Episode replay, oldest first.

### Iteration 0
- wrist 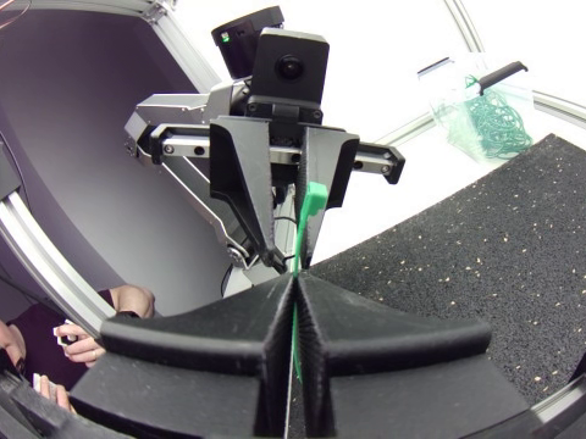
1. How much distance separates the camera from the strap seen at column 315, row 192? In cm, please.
8.8 cm
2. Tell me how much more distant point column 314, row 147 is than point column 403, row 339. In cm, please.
9.9 cm
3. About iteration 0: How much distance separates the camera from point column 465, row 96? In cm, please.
33.2 cm
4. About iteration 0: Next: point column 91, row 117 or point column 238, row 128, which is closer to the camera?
point column 238, row 128

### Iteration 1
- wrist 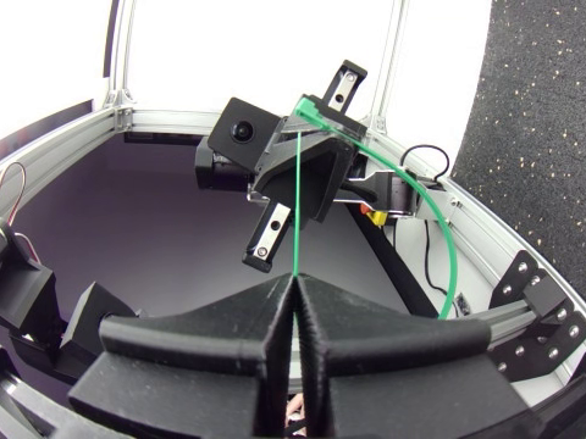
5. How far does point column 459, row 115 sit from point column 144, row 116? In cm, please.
75.2 cm
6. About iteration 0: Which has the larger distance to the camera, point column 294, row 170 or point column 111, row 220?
point column 111, row 220
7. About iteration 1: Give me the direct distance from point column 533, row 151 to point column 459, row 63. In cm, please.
26.0 cm
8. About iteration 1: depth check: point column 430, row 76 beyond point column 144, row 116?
no
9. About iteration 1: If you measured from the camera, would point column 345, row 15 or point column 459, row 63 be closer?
point column 459, row 63
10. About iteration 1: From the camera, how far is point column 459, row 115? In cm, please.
43.5 cm
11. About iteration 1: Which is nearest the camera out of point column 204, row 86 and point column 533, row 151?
point column 533, row 151
